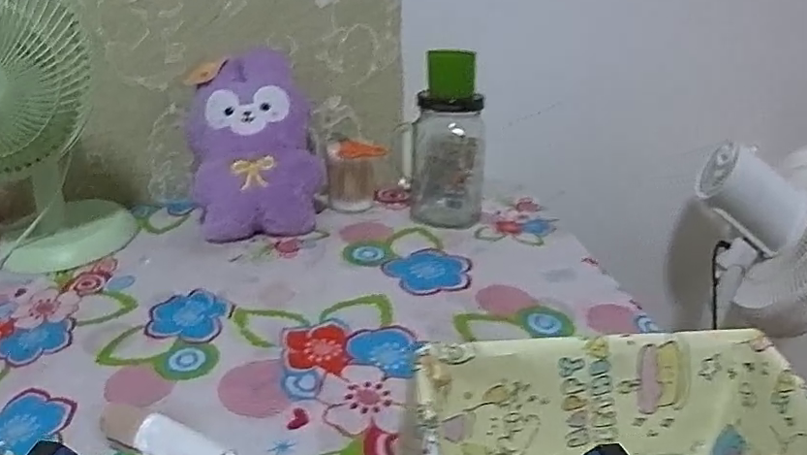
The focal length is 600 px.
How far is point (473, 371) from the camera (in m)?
0.268
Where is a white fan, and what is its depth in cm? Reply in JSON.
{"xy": [803, 220], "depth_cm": 59.8}
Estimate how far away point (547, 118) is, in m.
0.731
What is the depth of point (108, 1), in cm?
63.2
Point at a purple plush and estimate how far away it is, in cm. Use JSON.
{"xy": [260, 177], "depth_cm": 60.8}
